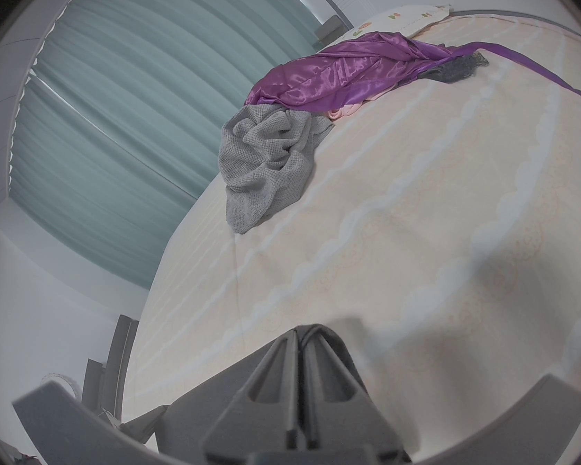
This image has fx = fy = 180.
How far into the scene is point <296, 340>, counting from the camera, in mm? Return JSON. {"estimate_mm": 77}
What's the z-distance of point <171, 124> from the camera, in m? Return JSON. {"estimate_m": 1.071}
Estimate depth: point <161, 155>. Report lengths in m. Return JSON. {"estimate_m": 1.178}
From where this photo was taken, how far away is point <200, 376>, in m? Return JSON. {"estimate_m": 0.165}
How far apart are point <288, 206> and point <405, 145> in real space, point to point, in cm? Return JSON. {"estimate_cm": 14.3}
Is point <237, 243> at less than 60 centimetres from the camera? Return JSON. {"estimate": true}
